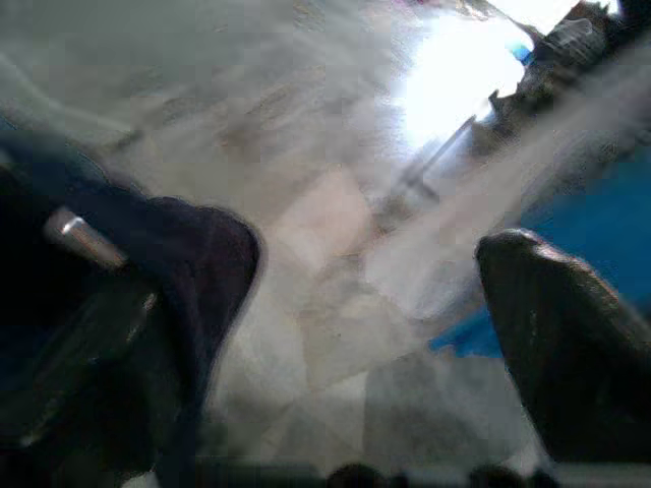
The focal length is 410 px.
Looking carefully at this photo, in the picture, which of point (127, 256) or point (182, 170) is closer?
point (127, 256)

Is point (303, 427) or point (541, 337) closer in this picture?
point (541, 337)

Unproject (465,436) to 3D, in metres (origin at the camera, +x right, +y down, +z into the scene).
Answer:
(0.325, 0.460, 0.954)

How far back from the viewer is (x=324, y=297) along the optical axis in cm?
101.9

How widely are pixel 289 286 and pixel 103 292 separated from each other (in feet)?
3.097

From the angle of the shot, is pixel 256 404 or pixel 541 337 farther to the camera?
pixel 256 404

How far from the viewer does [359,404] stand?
907 millimetres

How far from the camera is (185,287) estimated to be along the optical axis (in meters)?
0.070

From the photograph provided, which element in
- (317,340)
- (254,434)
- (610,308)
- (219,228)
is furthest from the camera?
(317,340)

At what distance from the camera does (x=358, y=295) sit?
1.059 metres

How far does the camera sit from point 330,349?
0.951m

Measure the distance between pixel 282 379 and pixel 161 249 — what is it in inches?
33.89

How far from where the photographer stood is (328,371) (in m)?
0.922

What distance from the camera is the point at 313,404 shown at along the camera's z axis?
875mm

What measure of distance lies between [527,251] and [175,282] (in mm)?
68

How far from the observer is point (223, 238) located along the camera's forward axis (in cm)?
9.3

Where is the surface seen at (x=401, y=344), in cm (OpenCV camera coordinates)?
(18.8, 26.1, 102.7)

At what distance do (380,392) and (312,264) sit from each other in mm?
351

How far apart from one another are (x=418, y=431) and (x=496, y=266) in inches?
37.28

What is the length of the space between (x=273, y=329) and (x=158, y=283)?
88.8 centimetres

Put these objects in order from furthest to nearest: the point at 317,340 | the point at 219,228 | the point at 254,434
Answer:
1. the point at 317,340
2. the point at 254,434
3. the point at 219,228

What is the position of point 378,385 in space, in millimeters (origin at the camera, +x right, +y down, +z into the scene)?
(121, 337, 945)

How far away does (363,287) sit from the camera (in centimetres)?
108.0
